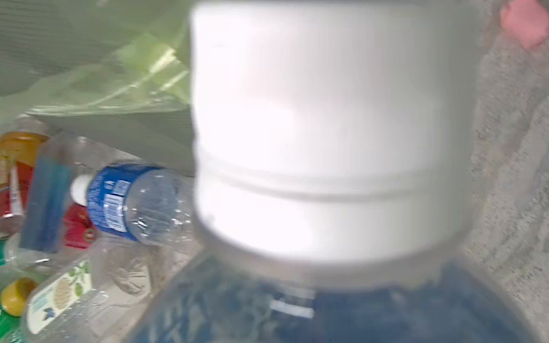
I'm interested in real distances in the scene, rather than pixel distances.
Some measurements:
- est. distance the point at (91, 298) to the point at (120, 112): 173 millimetres
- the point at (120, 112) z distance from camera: 260 millimetres
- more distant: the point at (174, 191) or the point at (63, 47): the point at (174, 191)
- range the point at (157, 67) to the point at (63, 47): 46 millimetres
